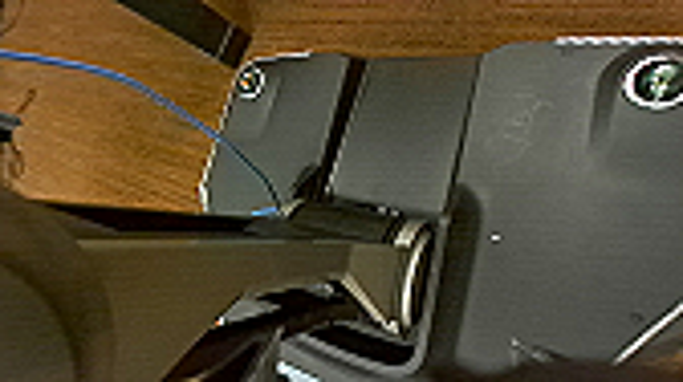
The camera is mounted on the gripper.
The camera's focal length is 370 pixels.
Q: When you look at this picture and think about how far things are from the camera, which would you say is nearer, the surface at column 481, row 144 or the surface at column 323, row 290?
A: the surface at column 323, row 290
Q: What's the distance between the surface at column 140, row 323 and the surface at column 628, row 302 in m?
A: 0.409 meters
Q: The surface at column 628, row 302 or the surface at column 449, row 123, which one's closer?
A: the surface at column 628, row 302
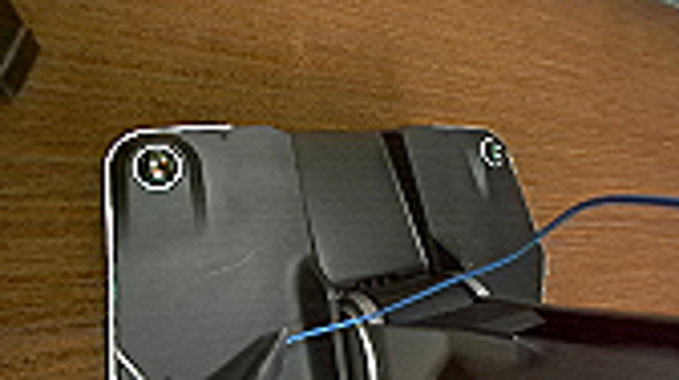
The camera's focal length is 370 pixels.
Q: When you look at this picture and think about how far things are from the camera, which would you say is nearer, the surface at column 204, row 325 or the surface at column 175, row 90?
A: the surface at column 204, row 325
Q: What's the distance between the surface at column 390, row 200 and the surface at column 22, row 333 in m?
A: 0.567 meters
Q: The surface at column 288, row 50 or the surface at column 22, row 333, which one's closer?
A: the surface at column 22, row 333
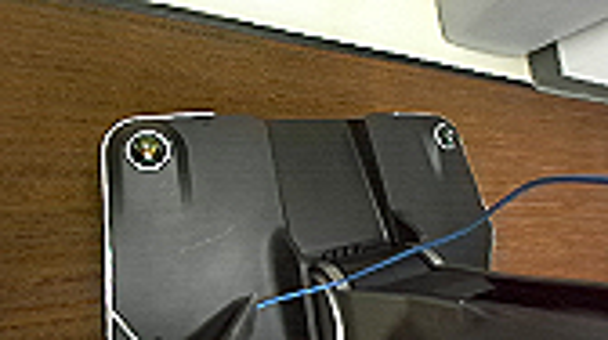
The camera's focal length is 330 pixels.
Q: When you look at this picture and think about how far things are from the camera, which would you say is nearer, the surface at column 161, row 146 or the surface at column 302, row 189?
A: the surface at column 161, row 146
Q: What's the distance between the surface at column 135, row 229 and the surface at column 302, row 189 in m?
A: 0.248 meters
Q: The surface at column 197, row 273 or the surface at column 446, row 229, which one's closer?
A: the surface at column 197, row 273
